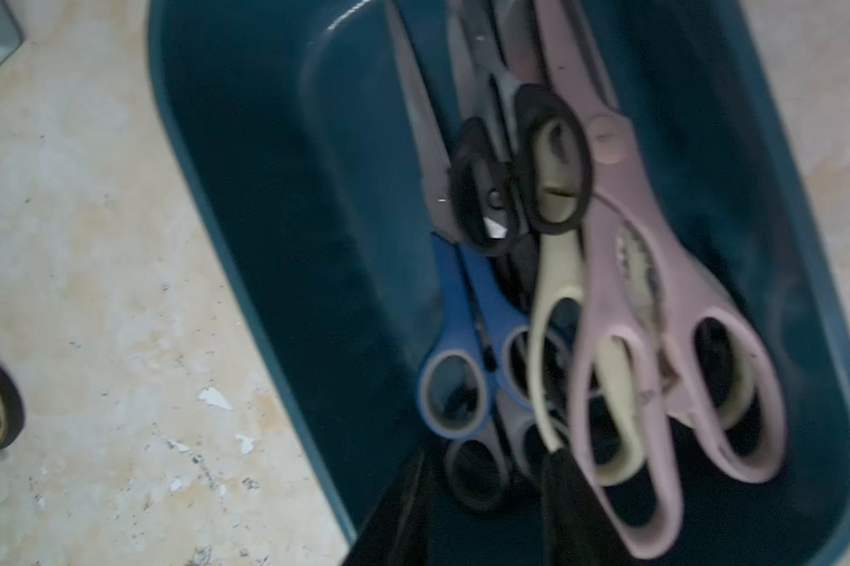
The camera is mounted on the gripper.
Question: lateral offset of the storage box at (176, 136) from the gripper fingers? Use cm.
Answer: Left: 9.4 centimeters

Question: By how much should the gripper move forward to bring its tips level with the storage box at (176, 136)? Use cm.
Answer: 7.0 centimeters

